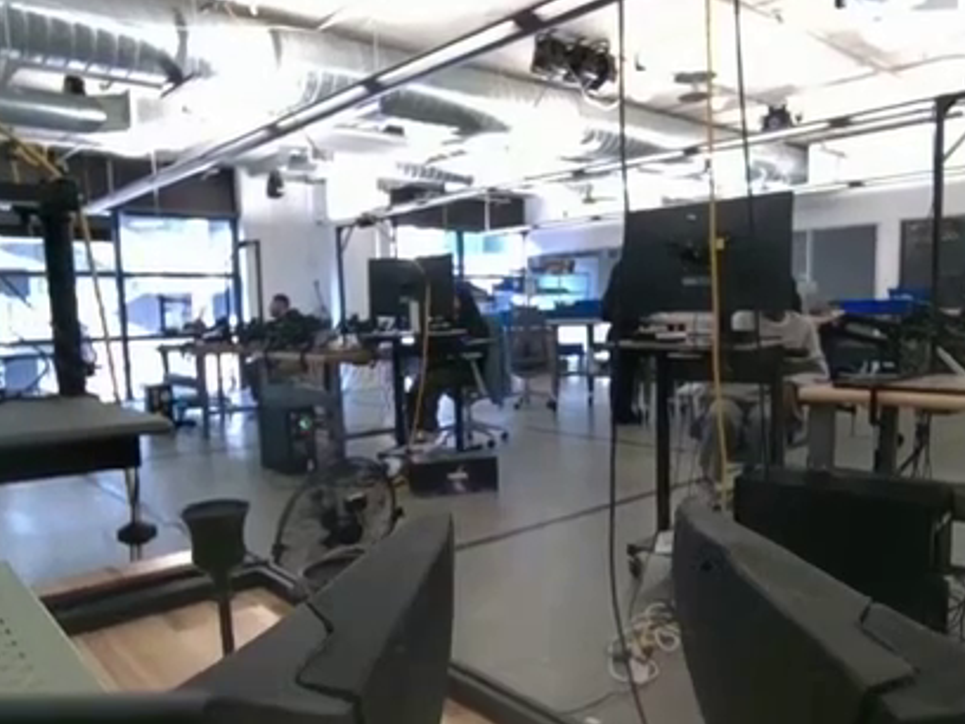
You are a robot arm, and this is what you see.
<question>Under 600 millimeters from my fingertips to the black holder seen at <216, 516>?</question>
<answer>Yep.</answer>
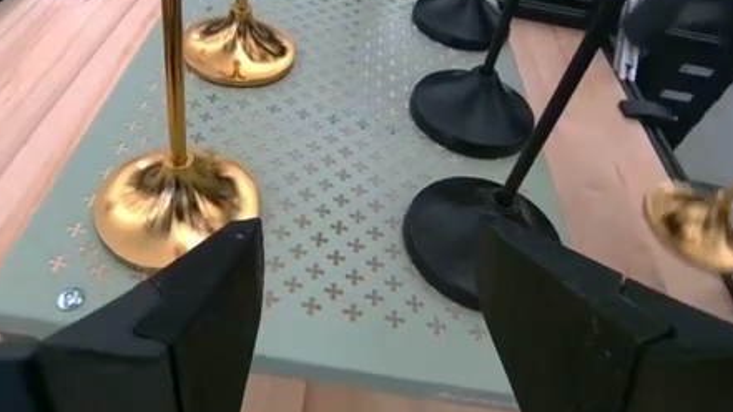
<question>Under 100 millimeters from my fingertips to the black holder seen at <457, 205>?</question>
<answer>Nope.</answer>
